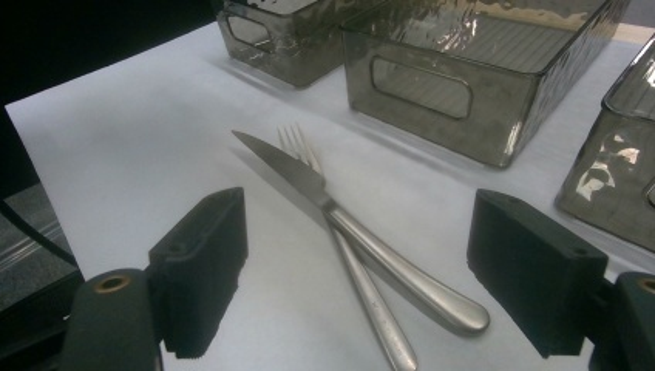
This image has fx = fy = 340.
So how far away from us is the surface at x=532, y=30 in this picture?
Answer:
~14.7 in.
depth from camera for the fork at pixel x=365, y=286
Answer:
~7.6 in.
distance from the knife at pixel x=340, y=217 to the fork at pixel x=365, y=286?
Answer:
~1.9 in.
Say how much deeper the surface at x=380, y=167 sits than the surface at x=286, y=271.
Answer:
~2.0 in.
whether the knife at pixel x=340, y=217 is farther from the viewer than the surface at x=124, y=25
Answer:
No.
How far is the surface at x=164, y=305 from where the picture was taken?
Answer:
~2.6 in.
